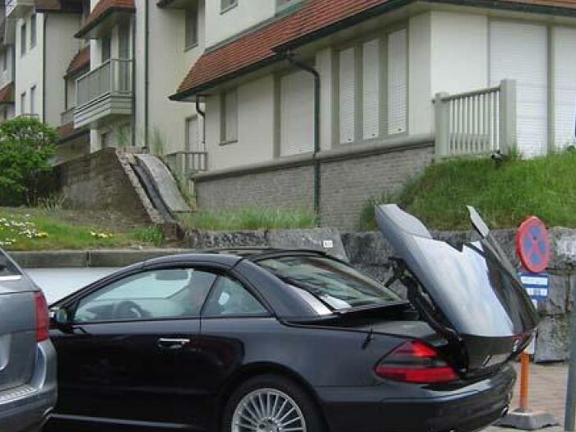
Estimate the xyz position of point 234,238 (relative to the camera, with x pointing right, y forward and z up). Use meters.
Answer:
(-0.69, 13.85, -0.29)

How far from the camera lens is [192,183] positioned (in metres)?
24.1

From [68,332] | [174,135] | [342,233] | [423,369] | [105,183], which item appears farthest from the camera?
[174,135]

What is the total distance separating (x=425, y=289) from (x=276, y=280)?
98cm

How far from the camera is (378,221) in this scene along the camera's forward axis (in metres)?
6.72

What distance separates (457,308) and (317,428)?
3.63 feet

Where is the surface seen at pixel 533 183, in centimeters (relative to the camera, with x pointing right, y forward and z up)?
(321, 1378, 42)

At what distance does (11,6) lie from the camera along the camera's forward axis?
45203mm

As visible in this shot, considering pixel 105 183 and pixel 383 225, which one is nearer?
pixel 383 225

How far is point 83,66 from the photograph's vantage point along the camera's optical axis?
3806cm

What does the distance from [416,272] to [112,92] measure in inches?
998

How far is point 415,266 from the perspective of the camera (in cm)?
640

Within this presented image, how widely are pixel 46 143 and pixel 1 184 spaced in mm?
2045

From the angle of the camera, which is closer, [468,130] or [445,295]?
[445,295]

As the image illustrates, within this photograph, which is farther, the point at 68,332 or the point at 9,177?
the point at 9,177

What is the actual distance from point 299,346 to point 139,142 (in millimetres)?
23702

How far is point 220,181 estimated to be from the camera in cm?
2392

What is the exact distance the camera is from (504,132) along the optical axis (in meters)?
14.5

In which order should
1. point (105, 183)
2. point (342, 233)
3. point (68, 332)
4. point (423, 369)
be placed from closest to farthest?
point (423, 369)
point (68, 332)
point (342, 233)
point (105, 183)

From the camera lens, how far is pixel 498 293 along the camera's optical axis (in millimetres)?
6727

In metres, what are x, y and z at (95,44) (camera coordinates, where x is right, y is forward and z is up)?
(-6.24, 34.68, 5.55)

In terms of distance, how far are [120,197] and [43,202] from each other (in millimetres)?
3315

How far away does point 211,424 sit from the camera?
6645mm
